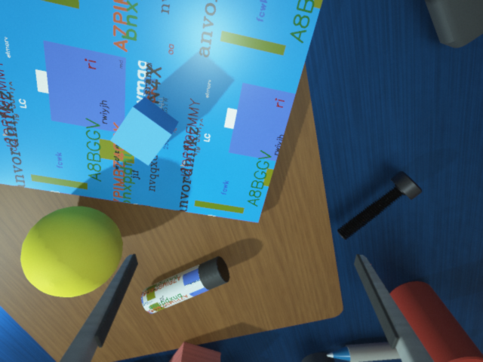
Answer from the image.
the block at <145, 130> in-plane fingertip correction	51 mm to the left and 31 mm up
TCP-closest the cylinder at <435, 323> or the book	the book
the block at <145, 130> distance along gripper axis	58 mm
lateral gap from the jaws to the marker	119 mm to the right
